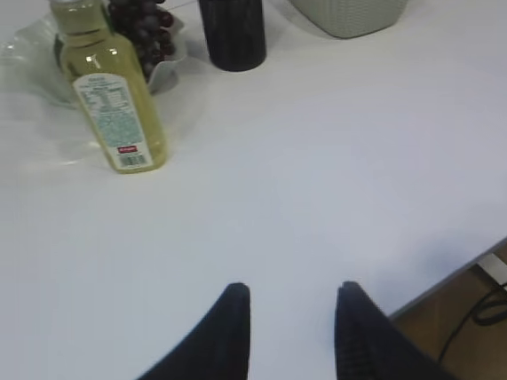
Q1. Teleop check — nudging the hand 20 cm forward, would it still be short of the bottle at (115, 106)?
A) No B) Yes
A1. B

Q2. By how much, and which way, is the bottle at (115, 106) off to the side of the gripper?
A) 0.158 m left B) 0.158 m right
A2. A

